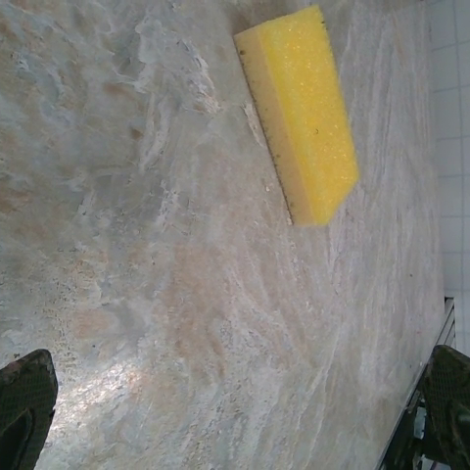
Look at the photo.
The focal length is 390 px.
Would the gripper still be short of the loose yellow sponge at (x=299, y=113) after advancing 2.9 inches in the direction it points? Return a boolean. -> true
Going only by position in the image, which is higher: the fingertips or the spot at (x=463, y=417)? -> In the image, the fingertips appear higher than the spot at (x=463, y=417).
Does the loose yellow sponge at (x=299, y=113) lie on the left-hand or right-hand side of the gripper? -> With the gripper as reference, the loose yellow sponge at (x=299, y=113) sits to the right.
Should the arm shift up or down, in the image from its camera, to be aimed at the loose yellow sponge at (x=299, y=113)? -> For the jaws to point directly at the loose yellow sponge at (x=299, y=113), the camera frame direction is up.
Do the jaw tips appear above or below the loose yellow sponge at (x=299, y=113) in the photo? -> The jaw tips appear below the loose yellow sponge at (x=299, y=113) in the photo.
